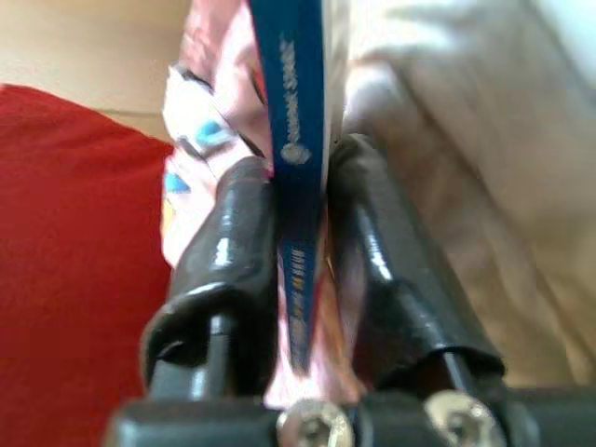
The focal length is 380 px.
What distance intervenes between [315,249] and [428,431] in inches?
1.81

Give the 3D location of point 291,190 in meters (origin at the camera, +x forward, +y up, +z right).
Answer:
(0.075, 0.006, -0.001)

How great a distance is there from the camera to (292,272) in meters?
0.098

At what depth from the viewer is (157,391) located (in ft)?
0.211

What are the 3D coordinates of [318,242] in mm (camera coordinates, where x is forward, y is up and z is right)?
(88, -5, 5)

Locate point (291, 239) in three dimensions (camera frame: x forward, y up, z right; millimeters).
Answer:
(87, -4, -1)

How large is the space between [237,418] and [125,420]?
1.5cm

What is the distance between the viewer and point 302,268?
96 mm

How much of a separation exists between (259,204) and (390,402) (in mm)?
39

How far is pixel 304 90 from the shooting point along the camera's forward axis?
6.1 cm

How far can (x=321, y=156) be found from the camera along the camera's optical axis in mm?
70

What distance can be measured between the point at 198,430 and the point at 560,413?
51mm

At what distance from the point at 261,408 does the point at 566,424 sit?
4.2cm

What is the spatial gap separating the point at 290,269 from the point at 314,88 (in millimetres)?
50

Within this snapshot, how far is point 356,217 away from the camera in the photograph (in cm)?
6.6

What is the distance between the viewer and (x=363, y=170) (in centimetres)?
7.5

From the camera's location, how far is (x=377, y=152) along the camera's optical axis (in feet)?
0.272

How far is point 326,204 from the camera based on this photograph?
3.18 inches
